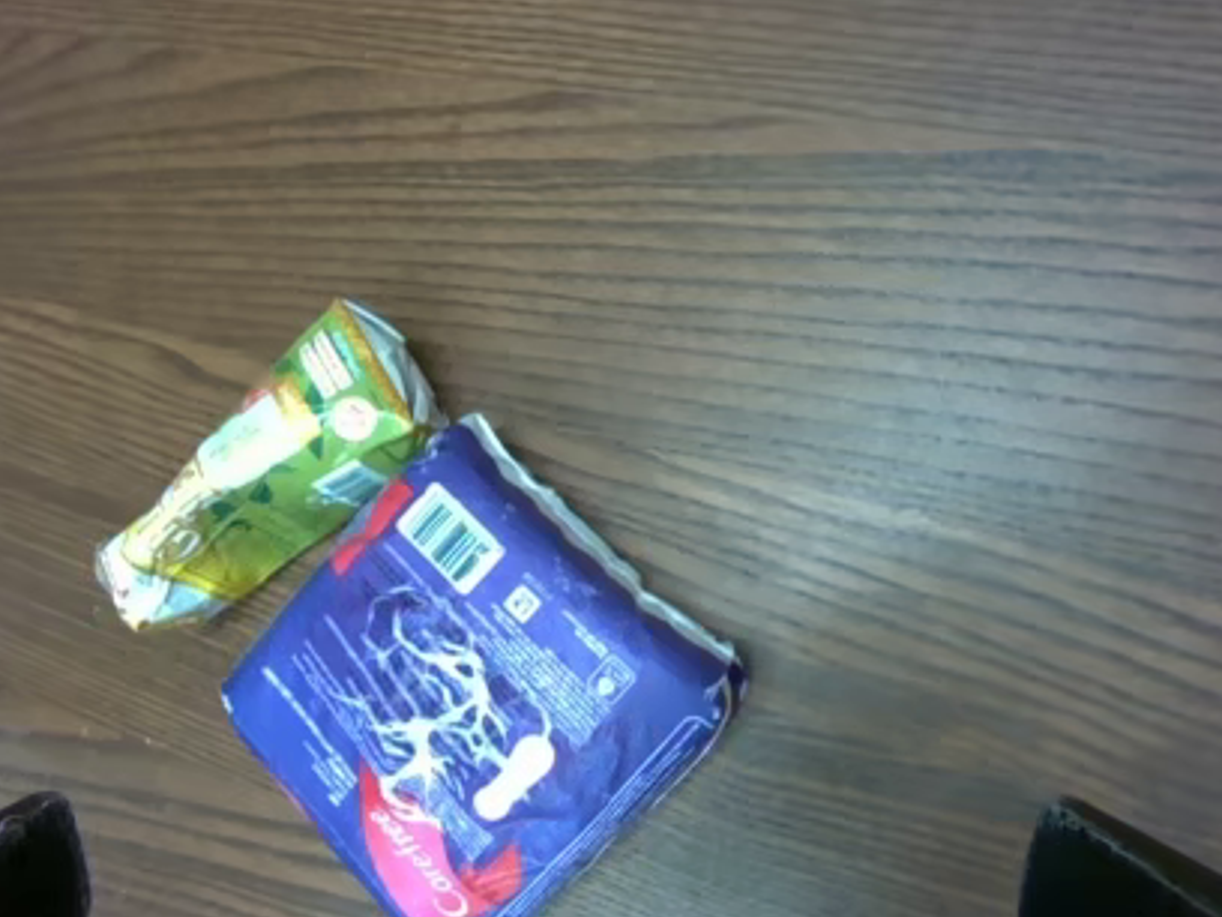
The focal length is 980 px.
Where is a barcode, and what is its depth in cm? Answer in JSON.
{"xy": [459, 546], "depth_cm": 29.4}
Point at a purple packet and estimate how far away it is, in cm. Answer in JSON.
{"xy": [480, 696], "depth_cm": 28.6}
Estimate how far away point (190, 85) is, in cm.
41.0
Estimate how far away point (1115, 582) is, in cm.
28.9
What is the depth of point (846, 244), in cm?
32.0
